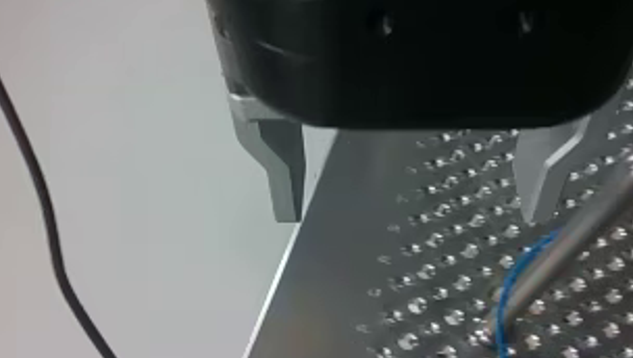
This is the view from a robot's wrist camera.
Quick one: depth of pixel column 486, row 338?
1: 19.5 cm
2: 31.6 cm
Answer: 2
Quick one: depth of the upright post @ column 584, row 217?
1: 21.4 cm
2: 96.2 cm
3: 35.3 cm
4: 58.3 cm
Answer: 1
Quick one: depth of pixel column 609, row 238?
1: 215.3 cm
2: 35.1 cm
3: 64.2 cm
4: 117.6 cm
Answer: 2
Quick one: depth of pixel column 409, row 138?
1: 26.5 cm
2: 38.0 cm
Answer: 2
Quick one: depth of pixel column 504, row 225?
1: 16.4 cm
2: 7.7 cm
3: 3.6 cm
4: 35.2 cm
Answer: 4
